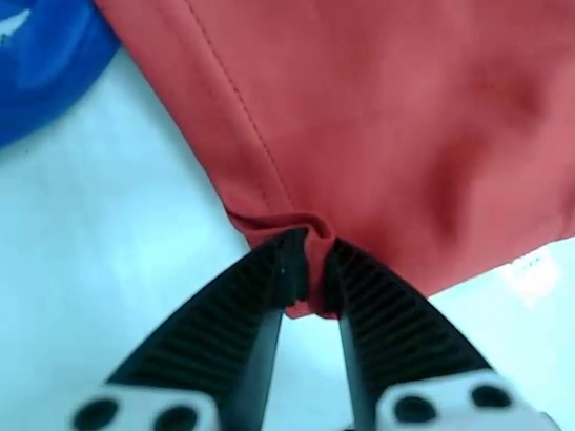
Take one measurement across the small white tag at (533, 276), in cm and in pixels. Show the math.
True span ≈ 1.6 cm
Edge pixels: (511, 289), (556, 263)
Span in pixels = √((556 − 511)² + (289 − 263)²) = 52 px
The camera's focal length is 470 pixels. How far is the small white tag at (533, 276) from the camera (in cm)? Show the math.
Distance = focal length × true span ÷ span in pixels = 470 × 1.6 ÷ 52 = 14.5 cm
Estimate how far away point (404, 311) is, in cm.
9.8
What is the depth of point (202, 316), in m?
0.096
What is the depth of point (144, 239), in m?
0.150
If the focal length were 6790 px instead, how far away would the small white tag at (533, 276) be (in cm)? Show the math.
Distance = focal length × true span ÷ span in pixels = 6790 × 1.6 ÷ 52 = 208.9 cm
